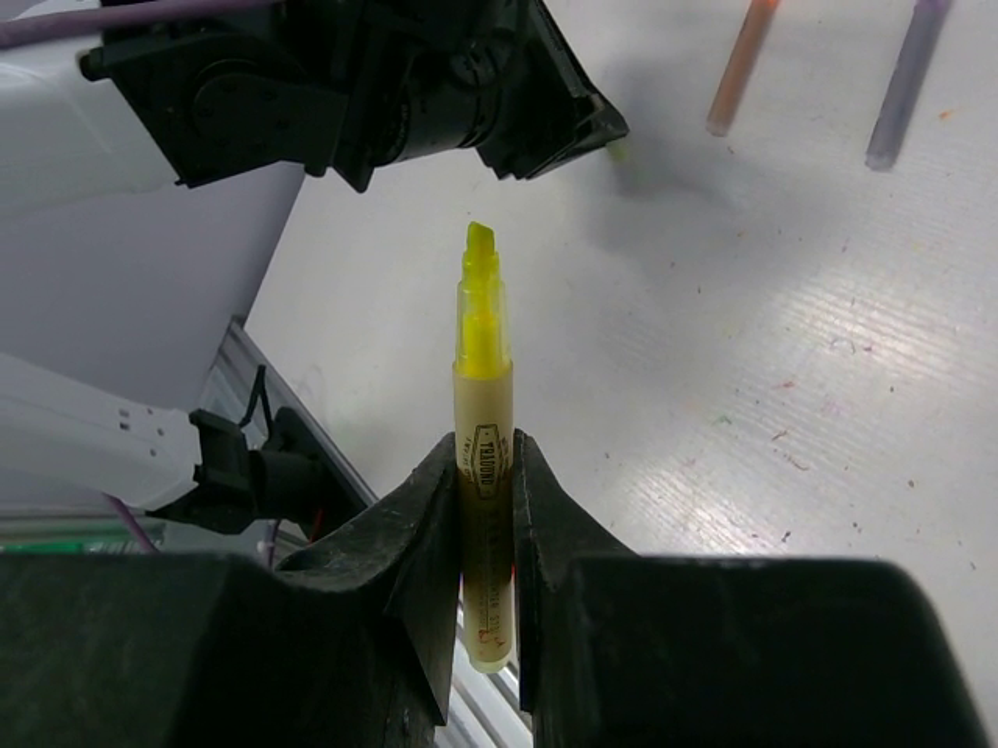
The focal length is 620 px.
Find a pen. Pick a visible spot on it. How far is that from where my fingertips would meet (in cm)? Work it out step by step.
Where the fingertips would meet: at (489, 447), depth ≈ 14.9 cm
Pen: at (484, 362), depth ≈ 10.7 cm
Ahead = object depth − fingertip depth = 10.7 − 14.9 = -4.2 cm
Right of the fingertips ≈ 0.1 cm
Down from the fingertips ≈ -2.0 cm
Straight-line distance = √(ahead² + right² + down²) = √((-4.2)² + 0.1² + (-2.0)²) = 4.7 cm
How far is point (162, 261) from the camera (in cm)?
68.3
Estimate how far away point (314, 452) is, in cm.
59.6
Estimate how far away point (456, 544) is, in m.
0.118
